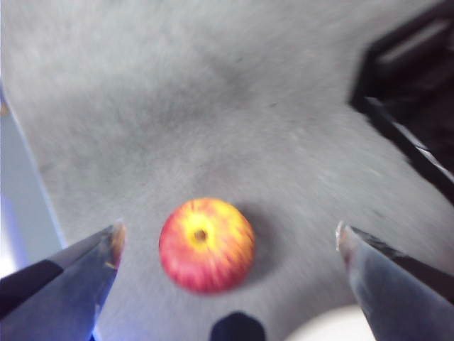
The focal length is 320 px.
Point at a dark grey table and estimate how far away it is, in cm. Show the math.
Position in the image: (213, 106)
Endpoints: (40, 170), (414, 170)
Span in pixels = 414 − 40 = 374 px
Actual span ≈ 38.0 cm
Depth = focal length × actual span / span in pixels = 320 × 38.0 / 374 = 32.5 cm
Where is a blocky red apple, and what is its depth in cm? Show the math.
Position in the image: (206, 245)
Endpoints: (207, 197), (207, 293)
Span in pixels = 293 − 197 = 96 px
Actual span ≈ 6.8 cm
Depth = focal length × actual span / span in pixels = 320 × 6.8 / 96 = 22.7 cm
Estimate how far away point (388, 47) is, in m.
0.26
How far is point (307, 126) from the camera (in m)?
0.33
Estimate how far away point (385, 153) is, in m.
0.31
